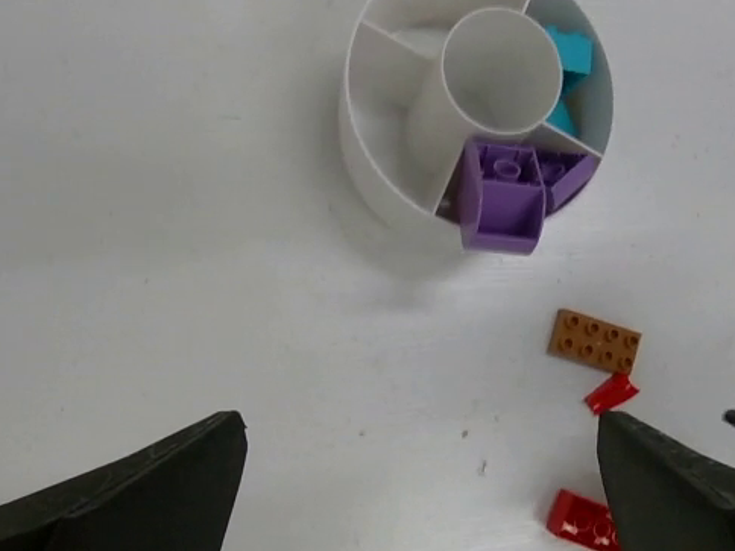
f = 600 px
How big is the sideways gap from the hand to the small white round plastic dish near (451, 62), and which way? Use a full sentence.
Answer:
To line the gripper up with the small white round plastic dish near (451, 62), it needs to move 1.2 cm to the right.
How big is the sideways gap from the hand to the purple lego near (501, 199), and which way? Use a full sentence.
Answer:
To line the gripper up with the purple lego near (501, 199), it needs to move 3.5 cm to the right.
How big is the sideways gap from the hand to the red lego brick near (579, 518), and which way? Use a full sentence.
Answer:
To line the gripper up with the red lego brick near (579, 518), it needs to move 10.2 cm to the right.
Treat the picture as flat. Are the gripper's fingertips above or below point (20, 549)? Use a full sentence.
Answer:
The gripper's fingertips appear above point (20, 549) in the picture.
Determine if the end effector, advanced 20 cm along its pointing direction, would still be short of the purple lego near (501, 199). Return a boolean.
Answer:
False
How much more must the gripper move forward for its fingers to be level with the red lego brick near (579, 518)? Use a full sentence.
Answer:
The forward distance from the fingertips along the approach axis to the red lego brick near (579, 518) is 9.1 cm.
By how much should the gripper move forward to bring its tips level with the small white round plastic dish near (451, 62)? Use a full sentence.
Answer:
Moving straight along its axis, the tool tip reaches the level of the small white round plastic dish near (451, 62) after 22.3 cm.
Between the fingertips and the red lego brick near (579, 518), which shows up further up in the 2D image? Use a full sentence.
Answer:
The fingertips are further up in the 2D image.
